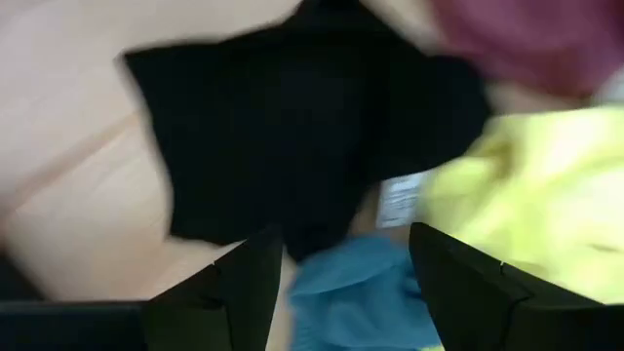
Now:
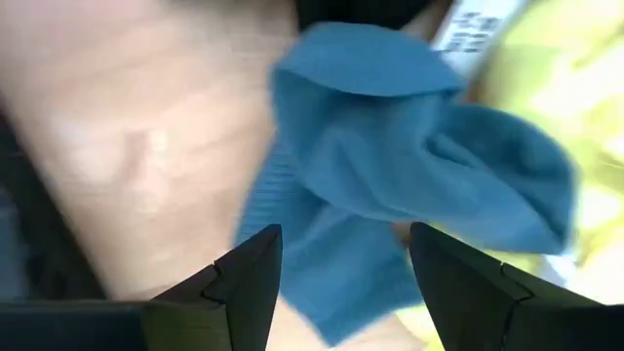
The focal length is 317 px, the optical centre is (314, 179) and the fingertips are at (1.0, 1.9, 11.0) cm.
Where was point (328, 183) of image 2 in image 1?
[342, 335]
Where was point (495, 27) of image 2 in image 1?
[420, 190]
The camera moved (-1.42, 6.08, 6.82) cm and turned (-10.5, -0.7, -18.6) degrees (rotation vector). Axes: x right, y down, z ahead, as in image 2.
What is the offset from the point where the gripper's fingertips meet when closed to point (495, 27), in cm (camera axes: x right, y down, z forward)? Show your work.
Same point in image 1: (420, 190)
Lens distortion: small
Without the rotation = (420, 190) rotated by (10.5, 0.7, 18.6) degrees = (425, 167)
Disparity in y = 167 − 27 = 140 px
Pixels from centre = 167 − 179 = -12 px
Depth = (focal length × move down − pixels from centre × move ahead) ÷ disparity = (317 × 6.08 − (-12) × 6.82) ÷ 140 = (1927.36 − (-81.84)) ÷ 140 = 2009.2 ÷ 140 = 14.4 cm
Right of the camera = (x − centre x) × depth ÷ focal length = (495 − 314) × 14.4 ÷ 317 = 8.2 cm
Down from the camera = (y − centre y) × depth ÷ focal length = (27 − 179) × 14.4 ÷ 317 = -6.9 cm
Offset = (right, down, depth) − fingertips = (8.2, -6.9, 14.4) − (1.0, 1.9, 11.0) = (7.2, -8.8, 3.4) cm
Between the fingers? no
